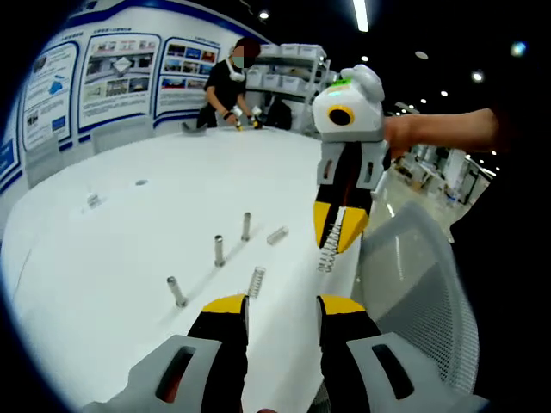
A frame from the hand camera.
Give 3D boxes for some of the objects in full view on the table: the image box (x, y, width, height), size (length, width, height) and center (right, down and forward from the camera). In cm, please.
1. metal cylinder: [167, 276, 20, 32], [1.2, 1.1, 5.9], [-12.2, 11.0, 18.4] cm
2. metal cylinder: [214, 235, 11, 32], [1.1, 0.7, 5.7], [-8.5, 7.2, 26.1] cm

